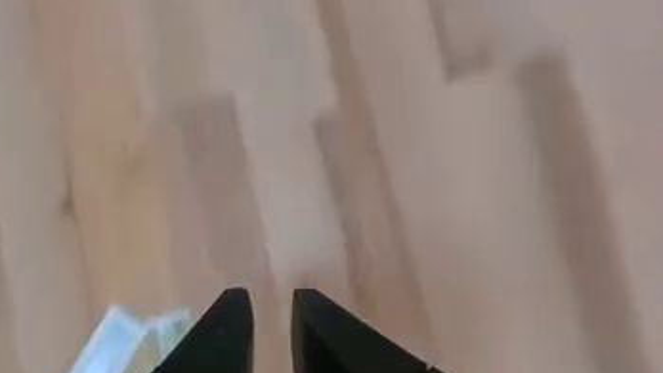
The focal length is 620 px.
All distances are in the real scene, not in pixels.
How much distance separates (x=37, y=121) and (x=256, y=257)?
0.127 meters

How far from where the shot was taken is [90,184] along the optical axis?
277 mm

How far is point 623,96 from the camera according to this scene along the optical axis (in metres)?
0.252

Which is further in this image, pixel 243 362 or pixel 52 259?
pixel 52 259

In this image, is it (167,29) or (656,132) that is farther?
(167,29)

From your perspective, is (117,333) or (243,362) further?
(117,333)

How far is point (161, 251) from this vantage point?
0.271m

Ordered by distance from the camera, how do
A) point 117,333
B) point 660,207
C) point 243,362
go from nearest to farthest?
point 243,362, point 660,207, point 117,333

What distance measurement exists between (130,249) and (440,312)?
0.136 m

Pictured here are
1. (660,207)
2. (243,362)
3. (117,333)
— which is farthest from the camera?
(117,333)

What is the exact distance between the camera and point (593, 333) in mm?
247

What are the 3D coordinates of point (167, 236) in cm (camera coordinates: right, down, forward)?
(-7.4, 2.2, 27.1)

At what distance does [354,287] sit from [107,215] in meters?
0.117

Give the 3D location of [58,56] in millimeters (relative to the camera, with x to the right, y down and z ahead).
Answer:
(-131, -63, 284)

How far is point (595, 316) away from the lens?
0.813 ft

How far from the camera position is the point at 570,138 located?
25.3 centimetres

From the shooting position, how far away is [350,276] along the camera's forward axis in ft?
0.852

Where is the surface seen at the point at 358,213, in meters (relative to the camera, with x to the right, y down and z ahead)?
(0.010, 0.011, 0.261)

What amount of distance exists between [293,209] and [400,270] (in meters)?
0.050

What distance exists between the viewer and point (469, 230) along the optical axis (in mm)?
255

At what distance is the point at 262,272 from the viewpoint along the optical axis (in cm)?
26.5

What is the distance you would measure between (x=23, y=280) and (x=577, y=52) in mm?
259

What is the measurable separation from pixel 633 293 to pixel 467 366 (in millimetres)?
65
